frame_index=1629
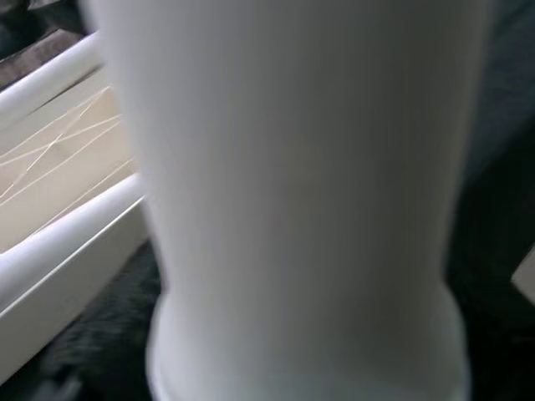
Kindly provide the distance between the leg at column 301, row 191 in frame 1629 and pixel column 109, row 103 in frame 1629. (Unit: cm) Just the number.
34.3
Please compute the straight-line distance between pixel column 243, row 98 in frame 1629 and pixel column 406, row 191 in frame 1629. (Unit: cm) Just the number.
3.0
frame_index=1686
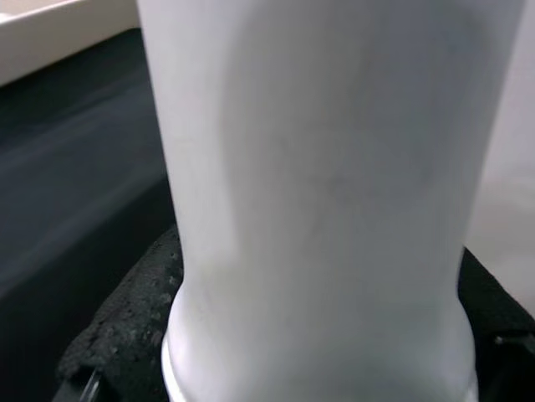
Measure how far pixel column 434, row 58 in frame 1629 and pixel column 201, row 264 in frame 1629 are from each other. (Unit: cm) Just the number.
5.0
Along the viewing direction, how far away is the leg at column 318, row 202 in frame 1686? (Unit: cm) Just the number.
5.7
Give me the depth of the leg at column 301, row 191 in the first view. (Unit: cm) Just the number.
5.1
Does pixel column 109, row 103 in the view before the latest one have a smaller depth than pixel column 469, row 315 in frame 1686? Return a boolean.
False
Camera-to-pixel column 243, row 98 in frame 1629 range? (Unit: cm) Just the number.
4.6
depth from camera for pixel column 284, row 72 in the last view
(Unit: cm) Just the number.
5.2
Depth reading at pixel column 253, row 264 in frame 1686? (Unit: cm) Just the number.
6.1
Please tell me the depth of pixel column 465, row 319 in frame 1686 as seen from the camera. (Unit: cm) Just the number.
6.5
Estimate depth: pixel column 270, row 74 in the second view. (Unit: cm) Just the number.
5.2
